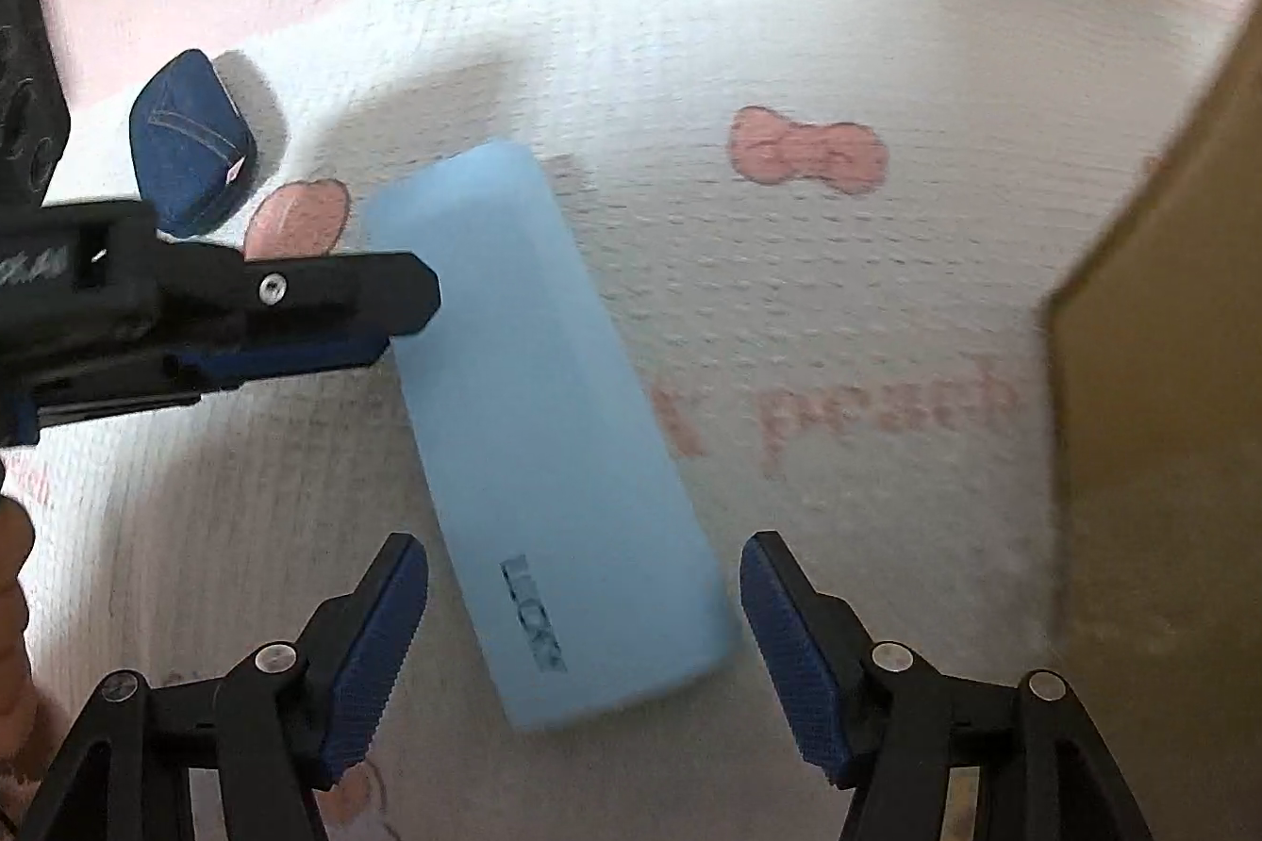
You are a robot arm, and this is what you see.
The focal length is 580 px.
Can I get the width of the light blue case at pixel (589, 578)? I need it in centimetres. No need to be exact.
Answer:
6 centimetres
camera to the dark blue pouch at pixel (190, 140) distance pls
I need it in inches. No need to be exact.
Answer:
9 inches
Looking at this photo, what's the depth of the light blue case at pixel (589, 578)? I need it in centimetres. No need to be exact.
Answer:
13 centimetres
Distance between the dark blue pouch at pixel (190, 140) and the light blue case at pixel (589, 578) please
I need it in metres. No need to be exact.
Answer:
0.27 metres
